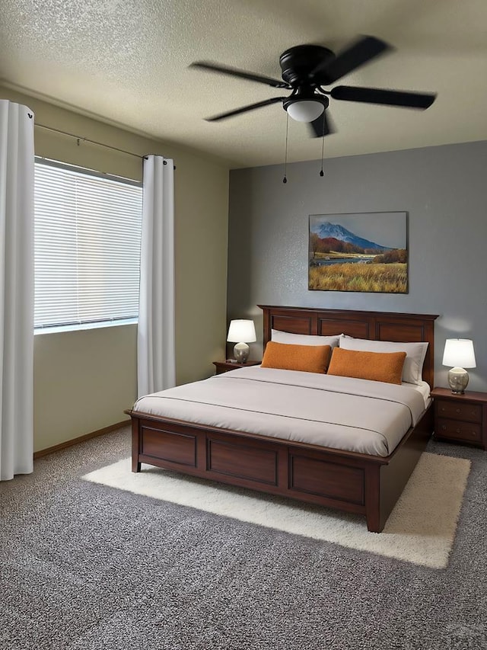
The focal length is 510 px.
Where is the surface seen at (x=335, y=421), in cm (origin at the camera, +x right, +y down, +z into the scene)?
(57, 60, 317)

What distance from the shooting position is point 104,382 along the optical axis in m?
4.55

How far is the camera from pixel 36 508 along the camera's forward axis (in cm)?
307

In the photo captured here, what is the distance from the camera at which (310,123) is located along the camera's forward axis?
3.80m

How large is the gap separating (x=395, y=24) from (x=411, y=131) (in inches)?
76.6

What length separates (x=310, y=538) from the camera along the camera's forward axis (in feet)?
9.11

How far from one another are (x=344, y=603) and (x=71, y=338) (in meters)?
2.91

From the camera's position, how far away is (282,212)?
5.73 m

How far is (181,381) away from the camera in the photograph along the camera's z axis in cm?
551

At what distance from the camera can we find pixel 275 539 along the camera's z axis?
276cm

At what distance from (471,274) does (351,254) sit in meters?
1.18

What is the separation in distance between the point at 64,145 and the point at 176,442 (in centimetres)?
246

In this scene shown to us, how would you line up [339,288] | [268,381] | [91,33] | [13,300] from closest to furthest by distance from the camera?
[91,33] < [13,300] < [268,381] < [339,288]

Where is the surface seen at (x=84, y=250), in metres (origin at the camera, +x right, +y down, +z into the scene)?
(-1.33, -0.62, 4.27)

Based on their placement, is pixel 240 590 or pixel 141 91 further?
pixel 141 91

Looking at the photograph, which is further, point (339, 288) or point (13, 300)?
point (339, 288)

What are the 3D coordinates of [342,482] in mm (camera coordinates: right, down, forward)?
(577, 915, 2965)

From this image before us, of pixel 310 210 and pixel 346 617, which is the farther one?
pixel 310 210

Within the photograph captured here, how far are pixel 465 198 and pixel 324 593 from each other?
3.83 meters

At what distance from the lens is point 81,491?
3314 mm

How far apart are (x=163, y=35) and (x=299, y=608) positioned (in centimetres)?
288

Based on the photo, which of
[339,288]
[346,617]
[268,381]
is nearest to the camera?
[346,617]

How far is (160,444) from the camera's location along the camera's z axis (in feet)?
11.7
